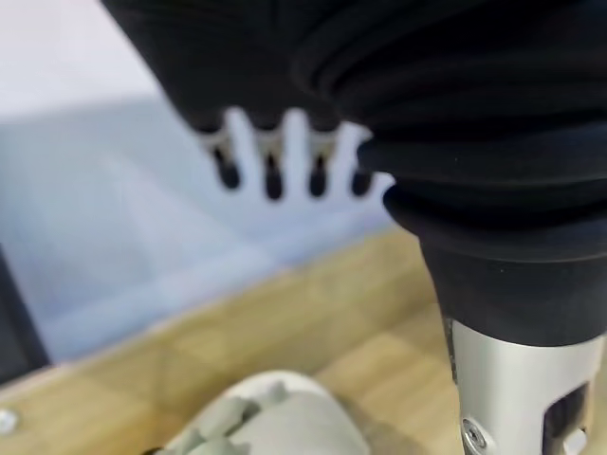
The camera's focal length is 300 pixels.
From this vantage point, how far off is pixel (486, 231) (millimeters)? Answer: 62
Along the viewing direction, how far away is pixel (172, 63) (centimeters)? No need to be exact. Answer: 8
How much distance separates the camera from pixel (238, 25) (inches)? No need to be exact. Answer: 3
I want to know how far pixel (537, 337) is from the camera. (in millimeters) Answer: 76
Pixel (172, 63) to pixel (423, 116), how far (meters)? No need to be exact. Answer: 0.07
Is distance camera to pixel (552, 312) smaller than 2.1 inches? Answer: no
